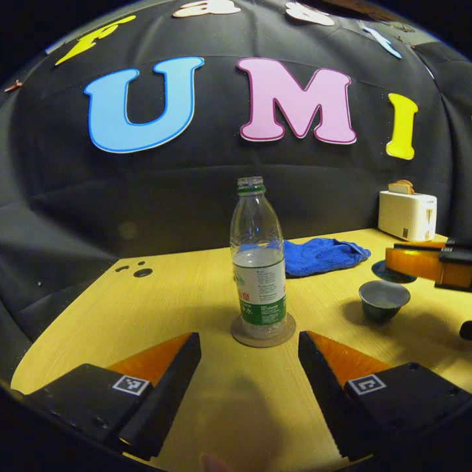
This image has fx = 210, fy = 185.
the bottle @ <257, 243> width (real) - 5 centimetres
